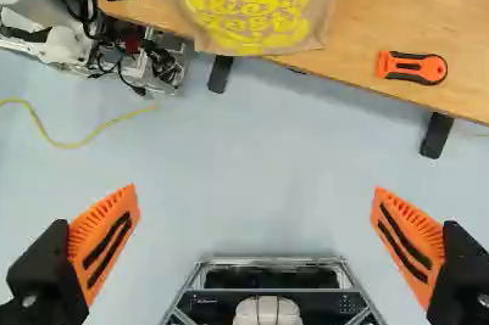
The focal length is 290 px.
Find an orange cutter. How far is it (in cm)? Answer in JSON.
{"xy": [426, 69], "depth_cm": 46.3}
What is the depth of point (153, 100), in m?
1.241
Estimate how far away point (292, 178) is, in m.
1.176
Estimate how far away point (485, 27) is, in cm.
47.6
